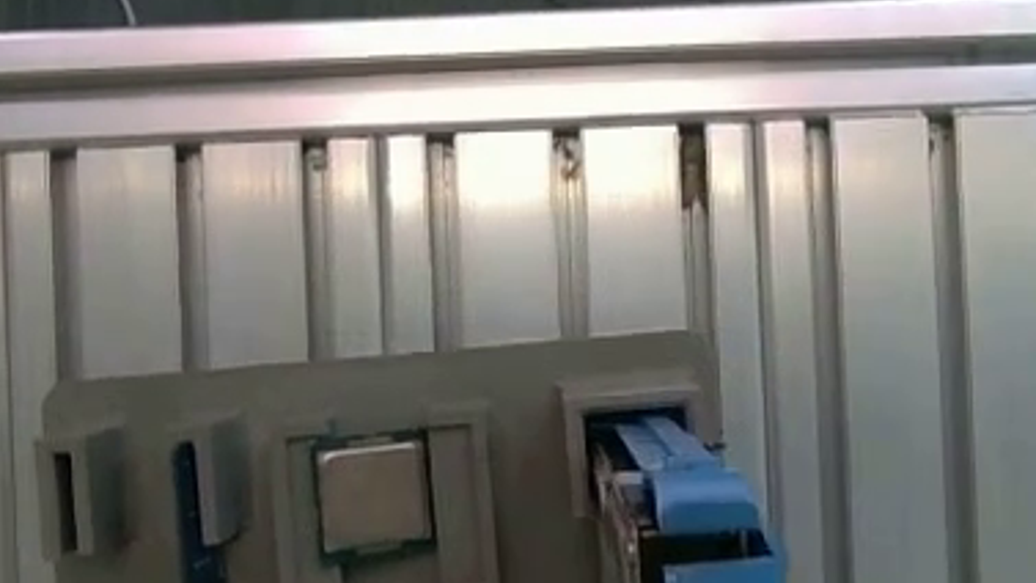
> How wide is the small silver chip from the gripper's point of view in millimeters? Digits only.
31
